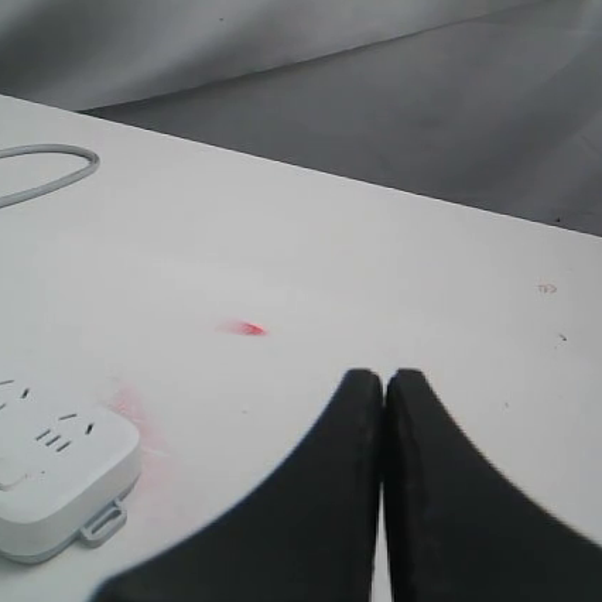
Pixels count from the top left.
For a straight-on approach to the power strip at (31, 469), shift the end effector fourteen centimetres to the left and ten centimetres down.
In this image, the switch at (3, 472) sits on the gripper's left.
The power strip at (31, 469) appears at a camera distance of twenty-eight centimetres.
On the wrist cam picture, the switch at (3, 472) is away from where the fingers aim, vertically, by ten centimetres down.
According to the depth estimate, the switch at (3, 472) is twenty-seven centimetres from the camera.
